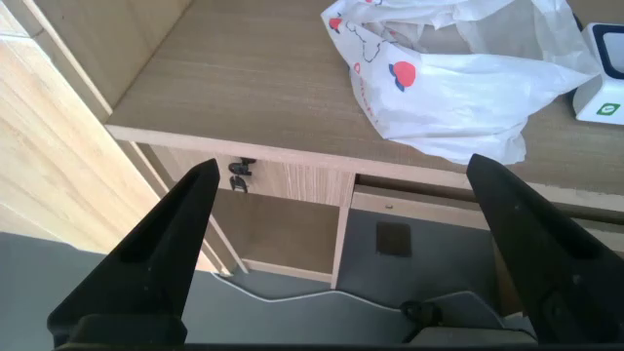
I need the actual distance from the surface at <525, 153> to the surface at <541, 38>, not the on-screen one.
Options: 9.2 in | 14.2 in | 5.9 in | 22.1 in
5.9 in
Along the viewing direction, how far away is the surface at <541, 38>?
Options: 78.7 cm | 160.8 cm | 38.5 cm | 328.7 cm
38.5 cm
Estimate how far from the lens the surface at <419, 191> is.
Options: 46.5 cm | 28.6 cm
46.5 cm
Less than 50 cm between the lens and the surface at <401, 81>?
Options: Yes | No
Yes
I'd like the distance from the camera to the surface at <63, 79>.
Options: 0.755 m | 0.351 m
0.351 m
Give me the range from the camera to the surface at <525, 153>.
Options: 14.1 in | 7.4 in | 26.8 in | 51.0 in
14.1 in
